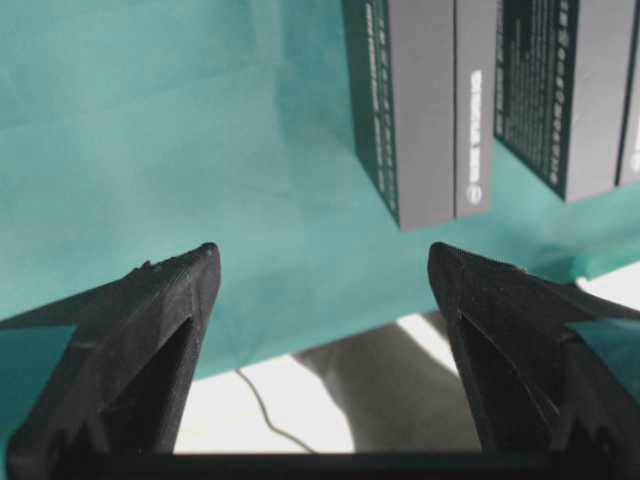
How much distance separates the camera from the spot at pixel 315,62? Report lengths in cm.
36.6 cm
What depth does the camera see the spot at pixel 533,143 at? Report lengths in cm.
37.6 cm
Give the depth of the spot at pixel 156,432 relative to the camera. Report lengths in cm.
12.1 cm
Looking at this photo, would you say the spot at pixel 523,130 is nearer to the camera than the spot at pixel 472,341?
no
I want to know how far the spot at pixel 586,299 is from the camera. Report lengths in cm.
10.4 cm
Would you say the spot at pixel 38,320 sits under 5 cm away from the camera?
no
